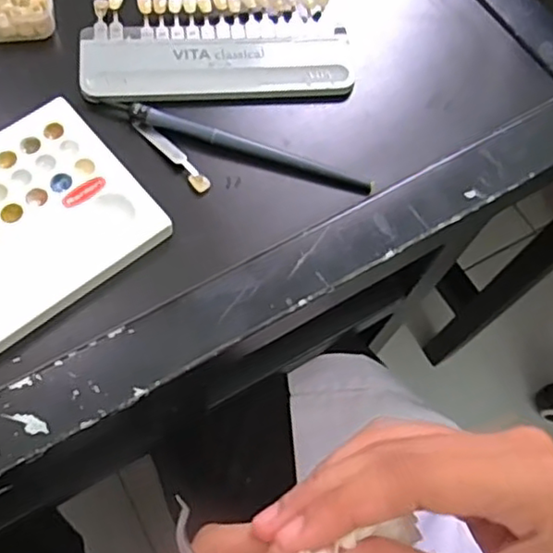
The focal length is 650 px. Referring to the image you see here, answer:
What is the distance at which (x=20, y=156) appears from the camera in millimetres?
306

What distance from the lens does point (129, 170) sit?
1.020 feet

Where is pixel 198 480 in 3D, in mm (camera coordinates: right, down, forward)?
(-54, 139, 439)

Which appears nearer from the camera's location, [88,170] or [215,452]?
[88,170]

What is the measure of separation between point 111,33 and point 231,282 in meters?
0.160

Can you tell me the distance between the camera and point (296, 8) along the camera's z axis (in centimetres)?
37.2

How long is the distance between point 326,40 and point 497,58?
101 millimetres

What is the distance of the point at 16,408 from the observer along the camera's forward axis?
0.266 meters

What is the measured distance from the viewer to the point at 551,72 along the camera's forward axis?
0.382m

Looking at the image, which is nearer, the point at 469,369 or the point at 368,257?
the point at 368,257

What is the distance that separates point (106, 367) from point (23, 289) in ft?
0.168

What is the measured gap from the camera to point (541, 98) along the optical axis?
14.64 inches

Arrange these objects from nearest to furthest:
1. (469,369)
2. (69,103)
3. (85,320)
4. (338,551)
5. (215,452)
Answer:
(338,551)
(85,320)
(69,103)
(215,452)
(469,369)

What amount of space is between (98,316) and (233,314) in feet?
0.201

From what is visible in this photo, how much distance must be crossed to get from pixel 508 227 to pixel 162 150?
949 mm

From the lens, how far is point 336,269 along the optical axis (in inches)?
12.17

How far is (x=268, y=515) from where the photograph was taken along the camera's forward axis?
0.217 metres

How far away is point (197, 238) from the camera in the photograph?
31.0 cm

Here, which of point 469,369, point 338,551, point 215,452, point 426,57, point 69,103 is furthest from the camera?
point 469,369

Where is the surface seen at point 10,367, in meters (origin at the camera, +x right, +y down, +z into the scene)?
(-0.116, 0.040, 0.274)

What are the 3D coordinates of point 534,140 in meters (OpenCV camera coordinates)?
(0.137, -0.073, 0.357)

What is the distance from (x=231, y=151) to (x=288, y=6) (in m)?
0.104
